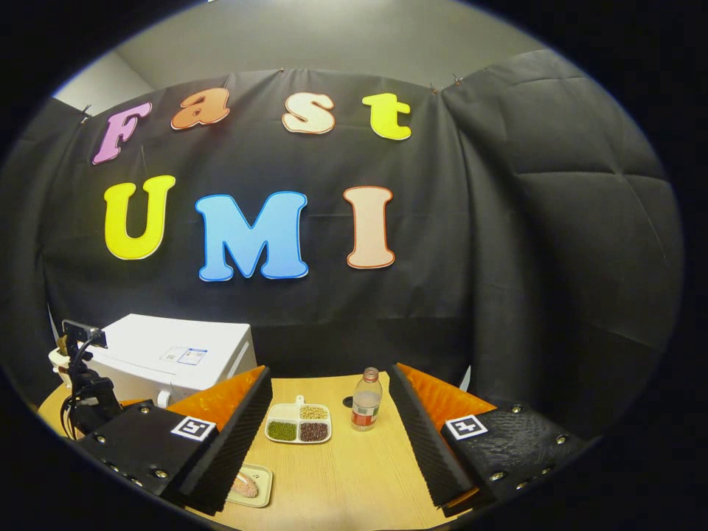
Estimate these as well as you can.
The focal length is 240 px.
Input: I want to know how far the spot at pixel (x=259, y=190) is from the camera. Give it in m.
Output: 0.606
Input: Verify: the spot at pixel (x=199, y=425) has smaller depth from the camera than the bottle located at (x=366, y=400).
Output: Yes.
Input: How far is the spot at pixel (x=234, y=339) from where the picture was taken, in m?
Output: 0.431
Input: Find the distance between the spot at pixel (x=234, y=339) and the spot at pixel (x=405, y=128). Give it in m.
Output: 0.897
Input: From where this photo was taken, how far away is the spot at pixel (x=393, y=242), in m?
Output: 0.711
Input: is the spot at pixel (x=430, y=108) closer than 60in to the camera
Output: Yes.
